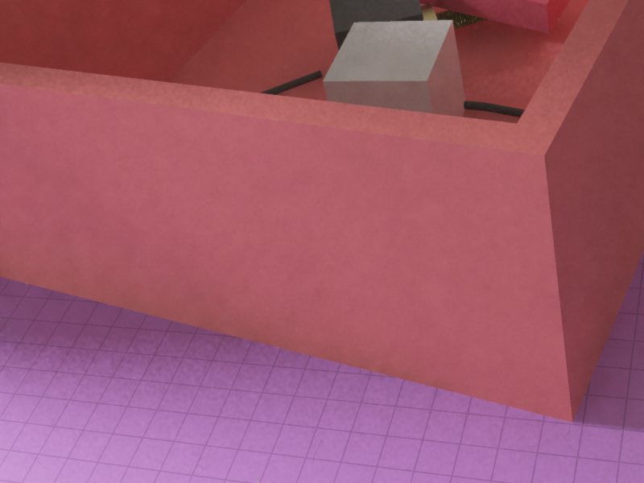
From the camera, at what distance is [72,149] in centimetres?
40.2

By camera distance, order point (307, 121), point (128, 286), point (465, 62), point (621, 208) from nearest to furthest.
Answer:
point (307, 121)
point (621, 208)
point (128, 286)
point (465, 62)

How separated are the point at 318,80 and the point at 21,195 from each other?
0.187 m

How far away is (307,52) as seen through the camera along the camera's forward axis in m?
0.590

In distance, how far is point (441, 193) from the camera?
0.323 meters

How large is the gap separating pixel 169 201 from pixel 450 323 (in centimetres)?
11.5

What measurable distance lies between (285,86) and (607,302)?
241 millimetres

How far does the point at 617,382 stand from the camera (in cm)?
37.9

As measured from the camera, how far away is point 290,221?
1.209 feet

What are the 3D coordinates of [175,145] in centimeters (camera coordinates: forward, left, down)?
(37.0, 5.1, -3.4)

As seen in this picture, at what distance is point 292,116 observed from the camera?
1.100ft

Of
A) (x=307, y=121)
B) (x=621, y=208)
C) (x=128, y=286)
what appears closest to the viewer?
(x=307, y=121)

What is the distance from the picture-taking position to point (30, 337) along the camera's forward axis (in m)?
0.468

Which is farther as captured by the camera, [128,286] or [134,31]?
[134,31]

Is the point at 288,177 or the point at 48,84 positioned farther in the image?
the point at 48,84

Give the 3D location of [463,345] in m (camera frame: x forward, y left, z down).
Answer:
(0.370, -0.050, 0.037)

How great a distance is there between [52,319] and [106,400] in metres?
0.063

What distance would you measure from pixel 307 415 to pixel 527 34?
260mm

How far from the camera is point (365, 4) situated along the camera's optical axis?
53.7 cm

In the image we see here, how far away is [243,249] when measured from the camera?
0.394 meters

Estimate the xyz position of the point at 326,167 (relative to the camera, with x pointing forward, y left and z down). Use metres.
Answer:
(0.340, -0.001, -0.024)

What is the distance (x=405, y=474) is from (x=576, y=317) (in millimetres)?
82
